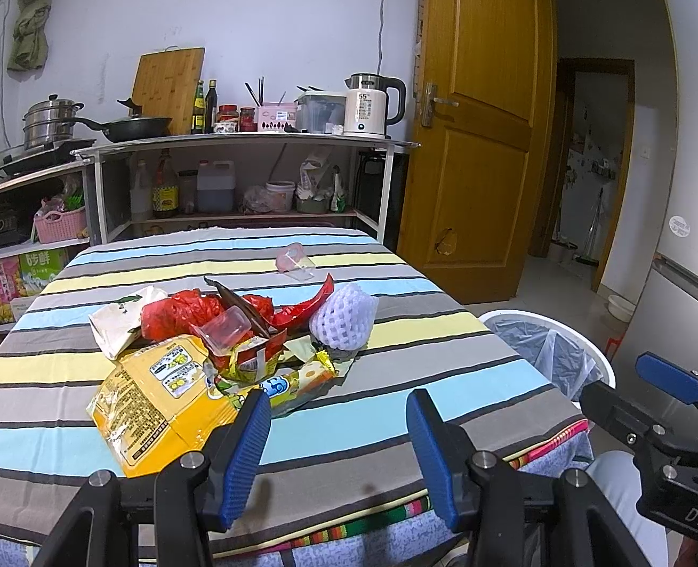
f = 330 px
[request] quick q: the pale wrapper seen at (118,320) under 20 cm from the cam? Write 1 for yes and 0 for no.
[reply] 0
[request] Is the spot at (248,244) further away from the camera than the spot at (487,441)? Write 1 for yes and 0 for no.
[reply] 1
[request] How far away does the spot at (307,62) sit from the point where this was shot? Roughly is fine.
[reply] About 125 cm.
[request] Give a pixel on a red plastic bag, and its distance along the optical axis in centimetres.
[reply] (178,312), 25 cm
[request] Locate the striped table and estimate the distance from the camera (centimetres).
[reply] (397,381), 27 cm
